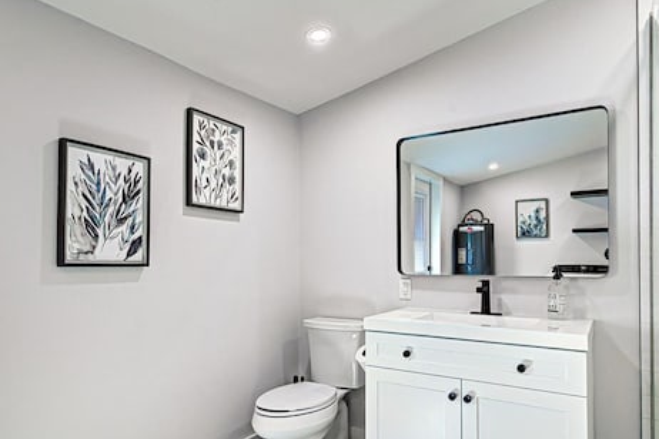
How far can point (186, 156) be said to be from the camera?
8.23ft

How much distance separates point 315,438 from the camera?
2469 millimetres

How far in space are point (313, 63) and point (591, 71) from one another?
1.38 m

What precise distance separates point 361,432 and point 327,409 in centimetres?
60

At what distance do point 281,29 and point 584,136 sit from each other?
151 cm

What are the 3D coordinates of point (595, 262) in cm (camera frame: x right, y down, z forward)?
(124, 20, 229)

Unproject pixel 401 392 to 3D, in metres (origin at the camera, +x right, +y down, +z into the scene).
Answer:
(0.34, 0.81, 2.31)

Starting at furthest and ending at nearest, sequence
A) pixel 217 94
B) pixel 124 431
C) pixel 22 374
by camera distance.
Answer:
pixel 217 94 > pixel 124 431 > pixel 22 374

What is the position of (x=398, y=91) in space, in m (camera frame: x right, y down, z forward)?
(0.41, -0.75, 2.91)

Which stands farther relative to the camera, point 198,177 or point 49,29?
point 198,177

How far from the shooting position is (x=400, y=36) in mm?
2519

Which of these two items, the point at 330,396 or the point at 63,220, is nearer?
the point at 63,220

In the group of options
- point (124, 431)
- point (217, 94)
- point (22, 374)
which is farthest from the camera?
point (217, 94)

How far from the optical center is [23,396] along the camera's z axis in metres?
1.82

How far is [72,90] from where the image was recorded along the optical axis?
2.01 m

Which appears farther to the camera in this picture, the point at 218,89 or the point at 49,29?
the point at 218,89

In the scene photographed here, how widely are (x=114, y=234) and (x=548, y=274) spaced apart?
2.02 meters

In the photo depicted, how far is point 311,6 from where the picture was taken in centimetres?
217

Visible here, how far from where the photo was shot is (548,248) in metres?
2.42

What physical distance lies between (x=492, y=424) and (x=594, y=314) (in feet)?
2.39

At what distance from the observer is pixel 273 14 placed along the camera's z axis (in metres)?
2.18

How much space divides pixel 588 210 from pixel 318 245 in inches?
62.1

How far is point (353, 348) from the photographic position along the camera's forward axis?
9.20 ft
